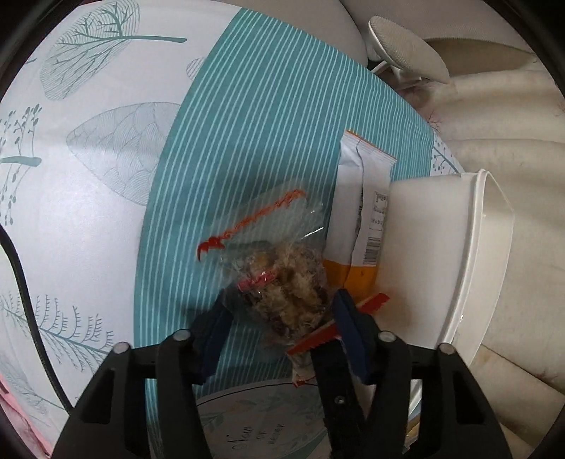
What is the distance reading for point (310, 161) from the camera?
12.8cm

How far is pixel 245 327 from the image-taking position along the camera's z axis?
13.2 centimetres

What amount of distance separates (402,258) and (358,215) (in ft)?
0.14

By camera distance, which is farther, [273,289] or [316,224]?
[316,224]

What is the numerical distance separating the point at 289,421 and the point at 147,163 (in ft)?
0.84

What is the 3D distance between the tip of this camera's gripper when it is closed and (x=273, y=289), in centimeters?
2.5

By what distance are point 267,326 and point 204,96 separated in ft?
0.43

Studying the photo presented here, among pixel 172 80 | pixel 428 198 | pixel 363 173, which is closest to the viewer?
pixel 172 80

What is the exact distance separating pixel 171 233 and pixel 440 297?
15.3cm

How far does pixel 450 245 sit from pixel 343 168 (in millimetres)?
81

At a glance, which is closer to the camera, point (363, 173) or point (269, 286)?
point (269, 286)

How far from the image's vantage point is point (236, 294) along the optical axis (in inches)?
4.70

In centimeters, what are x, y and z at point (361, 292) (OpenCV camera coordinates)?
(5.5, 3.6, 14.0)

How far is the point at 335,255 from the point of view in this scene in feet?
0.43

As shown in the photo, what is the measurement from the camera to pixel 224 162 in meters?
0.11

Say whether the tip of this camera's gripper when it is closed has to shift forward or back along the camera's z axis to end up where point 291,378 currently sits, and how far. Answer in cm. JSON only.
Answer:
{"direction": "forward", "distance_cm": 2.7}

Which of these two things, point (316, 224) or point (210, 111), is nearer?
point (210, 111)

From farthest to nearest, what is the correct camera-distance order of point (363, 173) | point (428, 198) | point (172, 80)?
point (363, 173)
point (428, 198)
point (172, 80)

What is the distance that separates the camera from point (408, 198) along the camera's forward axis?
12.6 cm

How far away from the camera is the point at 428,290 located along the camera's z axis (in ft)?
0.35

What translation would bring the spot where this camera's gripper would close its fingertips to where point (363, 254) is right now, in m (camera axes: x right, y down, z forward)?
(0.054, -0.025, 0.004)

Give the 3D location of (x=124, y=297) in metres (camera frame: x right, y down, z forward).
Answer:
(-0.090, 0.033, 0.098)

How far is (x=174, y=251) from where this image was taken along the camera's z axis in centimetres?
10.7

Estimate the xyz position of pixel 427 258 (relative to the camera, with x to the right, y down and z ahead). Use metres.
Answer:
(0.087, 0.011, 0.109)

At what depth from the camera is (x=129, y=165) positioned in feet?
0.29

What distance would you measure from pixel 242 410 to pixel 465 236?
0.686 feet

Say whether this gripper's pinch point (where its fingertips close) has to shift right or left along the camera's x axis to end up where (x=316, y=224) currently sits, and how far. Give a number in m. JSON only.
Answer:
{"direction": "right", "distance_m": 0.022}
